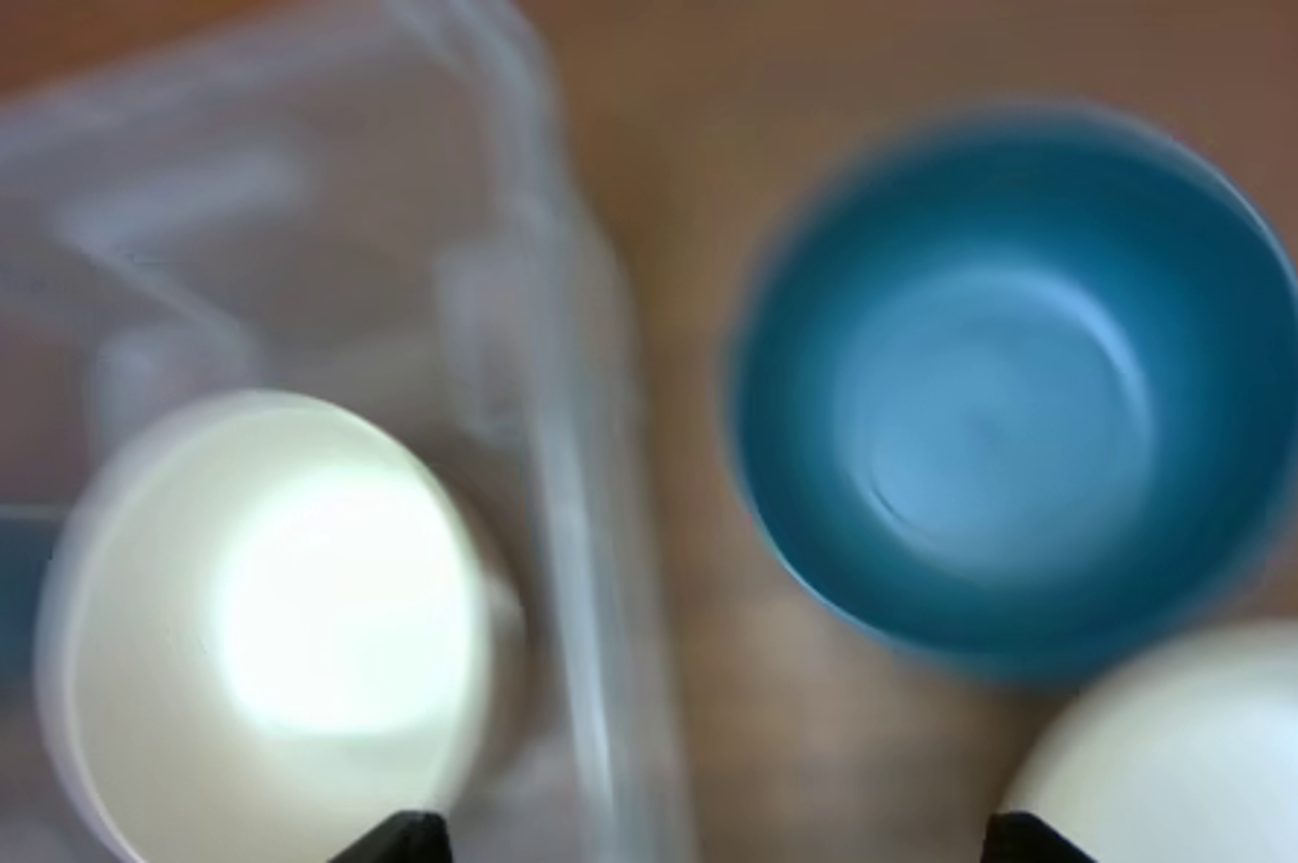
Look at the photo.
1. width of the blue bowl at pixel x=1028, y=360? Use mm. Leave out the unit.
166
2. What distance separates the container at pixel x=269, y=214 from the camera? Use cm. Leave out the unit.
33.1
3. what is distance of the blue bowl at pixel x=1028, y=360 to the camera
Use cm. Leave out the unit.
33.6
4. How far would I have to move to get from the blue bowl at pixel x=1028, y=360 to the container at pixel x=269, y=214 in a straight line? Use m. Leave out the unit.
0.273
